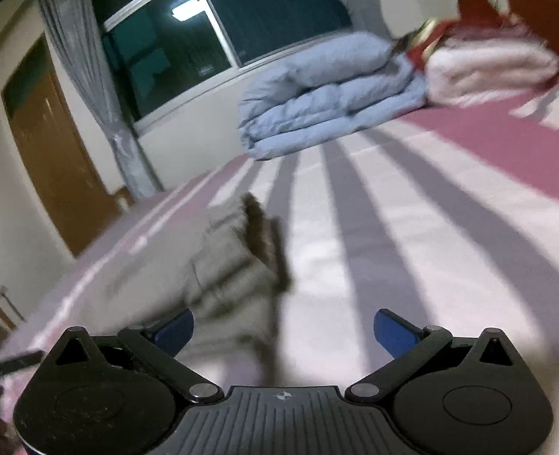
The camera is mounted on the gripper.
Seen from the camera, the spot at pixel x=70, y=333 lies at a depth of 7 centimetres.
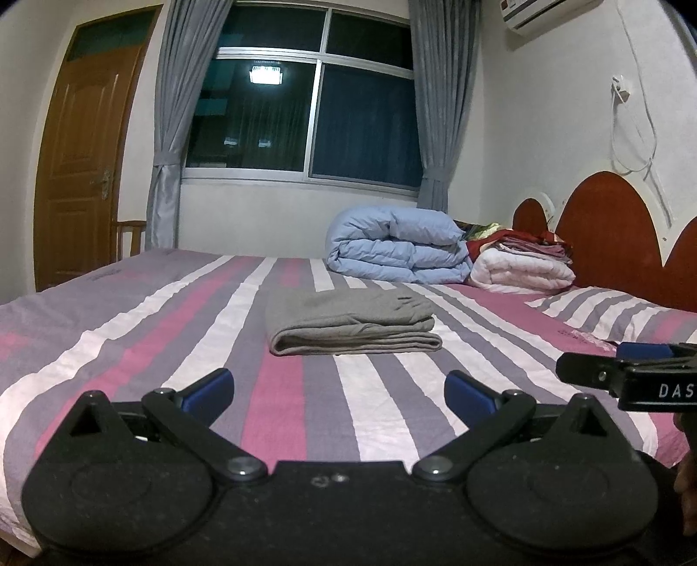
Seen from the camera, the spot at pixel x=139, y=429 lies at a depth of 8 centimetres.
